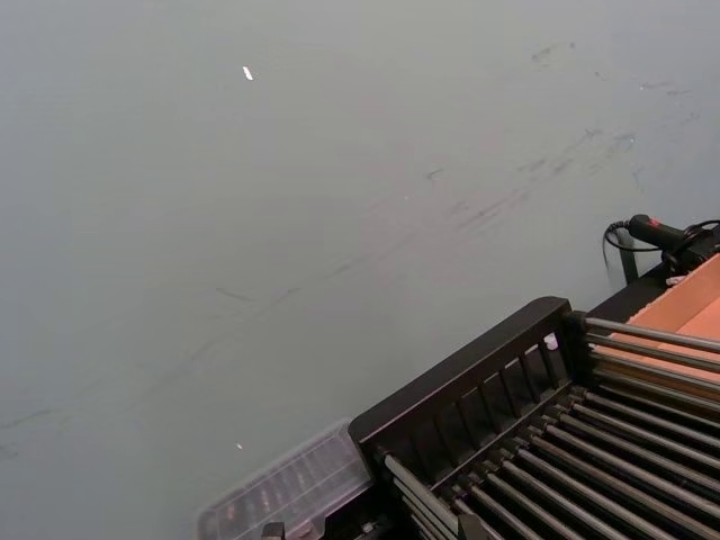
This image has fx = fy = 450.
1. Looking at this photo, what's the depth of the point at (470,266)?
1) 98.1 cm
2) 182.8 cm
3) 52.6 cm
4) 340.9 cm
3)
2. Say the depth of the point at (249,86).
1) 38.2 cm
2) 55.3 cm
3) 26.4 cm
1)
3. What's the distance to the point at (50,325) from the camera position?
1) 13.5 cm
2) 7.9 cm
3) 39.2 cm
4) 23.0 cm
3)
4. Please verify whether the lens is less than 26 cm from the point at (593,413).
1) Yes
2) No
2)
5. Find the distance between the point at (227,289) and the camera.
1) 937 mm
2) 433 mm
2)
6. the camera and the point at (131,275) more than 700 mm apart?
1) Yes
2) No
2)
